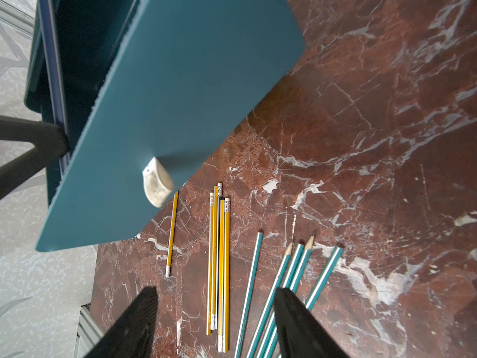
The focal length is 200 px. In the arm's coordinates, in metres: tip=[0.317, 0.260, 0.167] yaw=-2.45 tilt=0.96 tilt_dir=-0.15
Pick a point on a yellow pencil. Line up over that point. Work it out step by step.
Yellow pencil: pixel (172, 221)
Where the gripper would land: (320, 256)
Error right in the picture ≈ -0.243 m
Error up in the picture ≈ 0.033 m
Picture right, in the arm's axes = (cos(yaw), sin(yaw)) = (cos(-2.45), sin(-2.45)) = (-0.770, -0.638)
Picture up, in the arm's axes = (-sin(yaw), cos(yaw)) = (0.638, -0.770)
Move = error right × picture right + error up × picture up = -0.243 × (-0.770, -0.638) + 0.033 × (0.638, -0.770) = (0.208, 0.130) m
New position = tip + move = (0.317, 0.260) + (0.208, 0.130) = (0.525, 0.390) m
Distance to move = √(0.208² + 0.130²) = 0.245 m
Lined up already (within 0.02 m)? 0.245 ≥ 0.02, so no
